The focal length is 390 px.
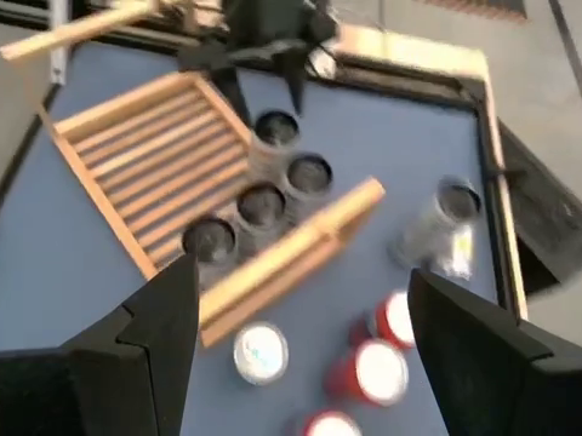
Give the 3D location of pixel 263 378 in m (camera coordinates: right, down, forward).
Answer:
(-0.025, 0.145, 0.351)

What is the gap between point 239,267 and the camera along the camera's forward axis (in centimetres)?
44.0

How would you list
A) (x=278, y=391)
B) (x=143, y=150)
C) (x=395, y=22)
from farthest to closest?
(x=395, y=22) > (x=143, y=150) > (x=278, y=391)

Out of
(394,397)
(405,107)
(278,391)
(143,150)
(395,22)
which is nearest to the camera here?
(394,397)

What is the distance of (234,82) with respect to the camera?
1.458 ft

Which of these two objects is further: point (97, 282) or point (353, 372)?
point (97, 282)

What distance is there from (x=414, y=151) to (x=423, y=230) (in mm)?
236

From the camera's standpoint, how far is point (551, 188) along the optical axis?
1.047m

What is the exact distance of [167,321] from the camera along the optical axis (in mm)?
64

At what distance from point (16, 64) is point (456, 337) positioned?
54.1 centimetres

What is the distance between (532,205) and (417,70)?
20.78 inches

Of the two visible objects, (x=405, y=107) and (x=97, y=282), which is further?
(x=405, y=107)

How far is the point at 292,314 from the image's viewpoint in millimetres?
521

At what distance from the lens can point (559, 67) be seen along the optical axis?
220.3cm

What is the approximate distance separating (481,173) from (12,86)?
6.209ft

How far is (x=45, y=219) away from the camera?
0.527 metres

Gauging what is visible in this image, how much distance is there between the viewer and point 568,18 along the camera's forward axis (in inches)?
96.45

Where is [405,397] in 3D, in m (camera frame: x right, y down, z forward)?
(0.144, 0.227, 0.492)

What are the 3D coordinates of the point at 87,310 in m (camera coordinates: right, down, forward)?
(-0.254, 0.116, 0.479)

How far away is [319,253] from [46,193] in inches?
15.70

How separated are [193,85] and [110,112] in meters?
0.143

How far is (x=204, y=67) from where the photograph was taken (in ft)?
1.395
